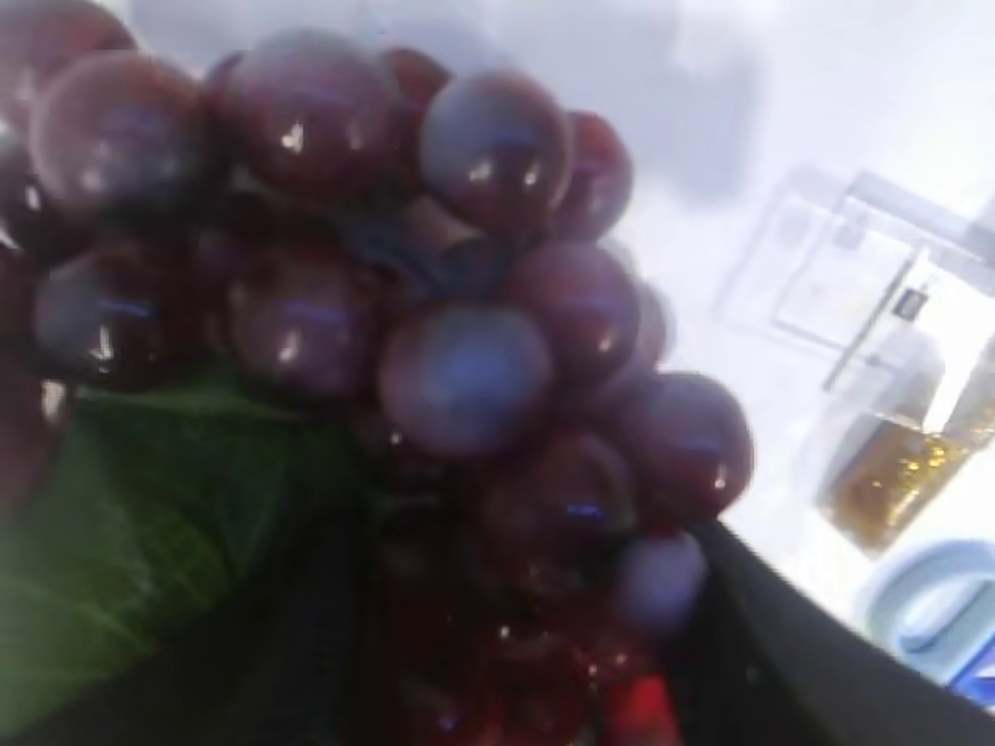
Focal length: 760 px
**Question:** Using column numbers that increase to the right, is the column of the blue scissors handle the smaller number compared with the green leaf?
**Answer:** no

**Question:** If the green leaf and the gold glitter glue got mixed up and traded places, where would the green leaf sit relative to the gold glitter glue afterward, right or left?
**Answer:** right

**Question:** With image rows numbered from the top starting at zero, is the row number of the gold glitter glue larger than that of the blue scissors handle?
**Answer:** no

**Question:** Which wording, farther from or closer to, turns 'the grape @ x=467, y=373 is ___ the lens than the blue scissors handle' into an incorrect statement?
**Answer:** farther from

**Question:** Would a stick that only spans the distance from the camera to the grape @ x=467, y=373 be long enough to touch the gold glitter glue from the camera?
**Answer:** no

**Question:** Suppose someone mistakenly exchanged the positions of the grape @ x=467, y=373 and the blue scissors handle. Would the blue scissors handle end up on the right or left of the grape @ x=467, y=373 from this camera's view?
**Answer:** left

